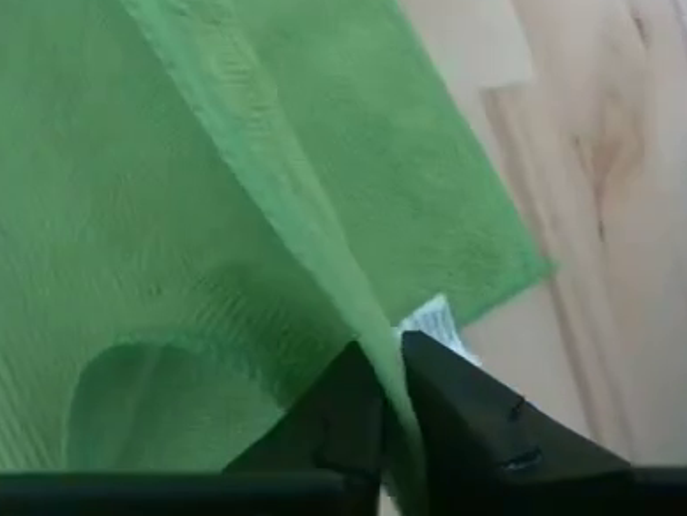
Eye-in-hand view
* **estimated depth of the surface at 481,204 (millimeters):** 163
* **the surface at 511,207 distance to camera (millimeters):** 166
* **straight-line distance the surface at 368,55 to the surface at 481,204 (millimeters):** 53
